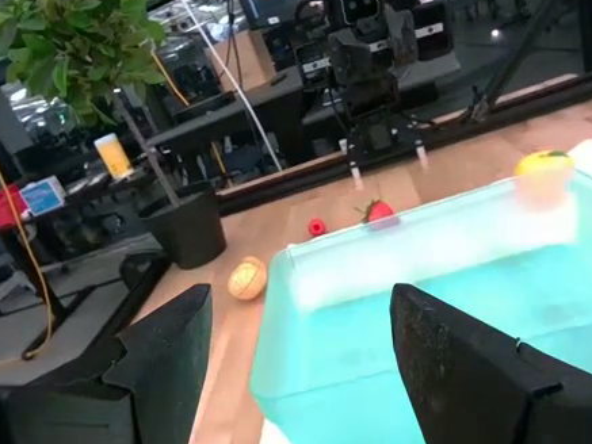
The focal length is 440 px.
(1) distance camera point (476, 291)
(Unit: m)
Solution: about 0.370 metres
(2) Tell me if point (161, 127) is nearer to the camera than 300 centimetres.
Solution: yep
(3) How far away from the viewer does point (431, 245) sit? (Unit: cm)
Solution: about 40.0 centimetres
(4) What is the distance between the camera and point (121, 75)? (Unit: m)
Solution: about 0.530 metres
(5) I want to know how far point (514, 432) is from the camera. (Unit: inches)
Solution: about 2.5 inches
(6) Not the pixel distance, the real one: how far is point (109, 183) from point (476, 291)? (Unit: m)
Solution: about 1.960 metres
